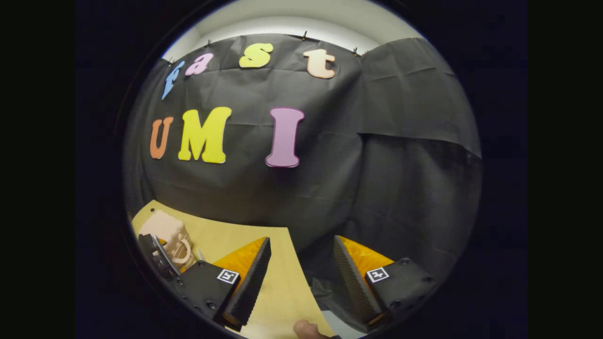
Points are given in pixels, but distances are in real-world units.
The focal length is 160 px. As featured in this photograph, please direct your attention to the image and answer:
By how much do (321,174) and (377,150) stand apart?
34.3 centimetres

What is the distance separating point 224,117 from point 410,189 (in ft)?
3.132

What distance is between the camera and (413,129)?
498 mm

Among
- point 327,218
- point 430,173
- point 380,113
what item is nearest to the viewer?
point 430,173

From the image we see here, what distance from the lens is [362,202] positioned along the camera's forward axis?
839mm

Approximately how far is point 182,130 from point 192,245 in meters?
0.658

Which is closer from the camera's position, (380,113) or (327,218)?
(380,113)

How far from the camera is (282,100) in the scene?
2.185ft

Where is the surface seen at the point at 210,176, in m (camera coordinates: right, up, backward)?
(-0.445, 0.043, -0.684)

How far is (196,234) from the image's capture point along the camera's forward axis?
60.6cm

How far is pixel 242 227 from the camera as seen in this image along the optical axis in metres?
0.773

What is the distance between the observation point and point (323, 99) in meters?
0.692

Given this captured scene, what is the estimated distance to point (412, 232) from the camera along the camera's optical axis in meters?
0.535

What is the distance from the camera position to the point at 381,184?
72.4 centimetres

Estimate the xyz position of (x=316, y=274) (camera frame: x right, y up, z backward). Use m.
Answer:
(0.140, -0.832, -1.047)

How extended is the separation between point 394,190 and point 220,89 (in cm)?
105.9

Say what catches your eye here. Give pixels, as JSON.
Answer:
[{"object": "suitcase", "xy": [163, 230]}]

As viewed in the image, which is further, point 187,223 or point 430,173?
point 187,223
